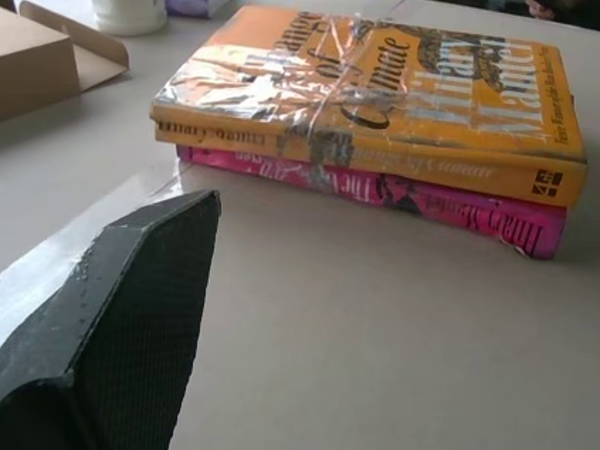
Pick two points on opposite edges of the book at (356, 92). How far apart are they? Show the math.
True size ≈ 23.6 cm
Opposite edges: (184, 65), (578, 129)
Size in the image = √((578 - 184)² + (129 - 65)²) = 399 px
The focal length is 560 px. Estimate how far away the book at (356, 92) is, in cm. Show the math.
Depth = focal length · true size / size in the image = 560 · 23.6 / 399 = 33.1 cm
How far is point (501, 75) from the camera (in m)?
0.350
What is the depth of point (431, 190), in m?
0.298
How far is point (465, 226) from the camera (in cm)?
30.4
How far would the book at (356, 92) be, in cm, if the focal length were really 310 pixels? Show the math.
Depth = focal length · true size / size in the image = 310 · 23.6 / 399 = 18.3 cm
